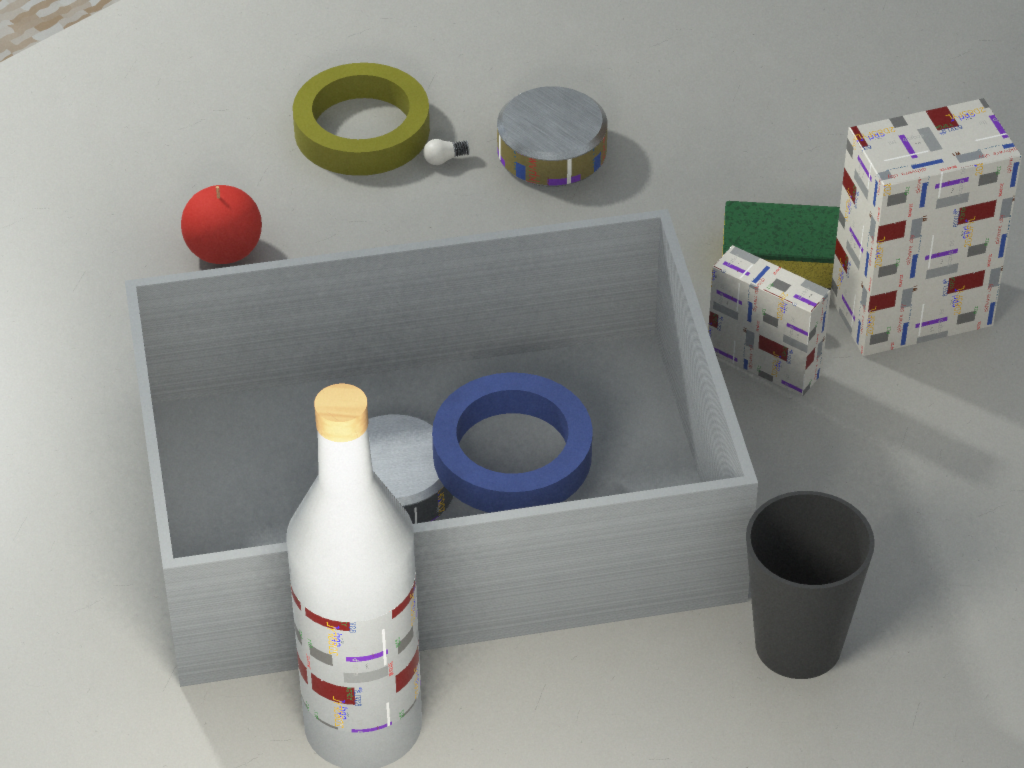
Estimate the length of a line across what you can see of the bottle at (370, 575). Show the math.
Real size ≈ 7.5 cm
Endpoints: (290, 579), (415, 573)
Size in the image = √((415 − 290)² + (579 − 573)²) = 125 px
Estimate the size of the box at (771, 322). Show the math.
Real size ≈ 8.8 cm
Endpoints: (711, 295), (824, 347)
Size in the image = √((824 − 711)² + (347 − 295)²) = 124 px
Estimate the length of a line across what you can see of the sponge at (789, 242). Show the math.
Real size ≈ 8.3 cm
Endpoints: (723, 235), (835, 247)
Size in the image = √((835 − 723)² + (247 − 235)²) = 113 px
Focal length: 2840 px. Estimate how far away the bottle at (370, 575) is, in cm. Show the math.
Distance from the camera = focal length × real size ÷ size in the image = 2840 × 7.5 ÷ 125 = 170.4 cm
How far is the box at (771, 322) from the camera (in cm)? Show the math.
Distance from the camera = focal length × real size ÷ size in the image = 2840 × 8.8 ÷ 124 = 201.5 cm
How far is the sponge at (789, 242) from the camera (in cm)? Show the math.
Distance from the camera = focal length × real size ÷ size in the image = 2840 × 8.3 ÷ 113 = 208.6 cm
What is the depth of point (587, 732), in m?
1.822
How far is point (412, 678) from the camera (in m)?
1.768
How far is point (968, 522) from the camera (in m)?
1.943
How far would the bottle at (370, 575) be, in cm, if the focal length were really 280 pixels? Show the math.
Distance from the camera = focal length × real size ÷ size in the image = 280 × 7.5 ÷ 125 = 16.8 cm
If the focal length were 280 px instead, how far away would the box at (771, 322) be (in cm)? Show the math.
Distance from the camera = focal length × real size ÷ size in the image = 280 × 8.8 ÷ 124 = 19.9 cm
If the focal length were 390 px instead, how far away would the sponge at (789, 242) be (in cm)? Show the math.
Distance from the camera = focal length × real size ÷ size in the image = 390 × 8.3 ÷ 113 = 28.6 cm
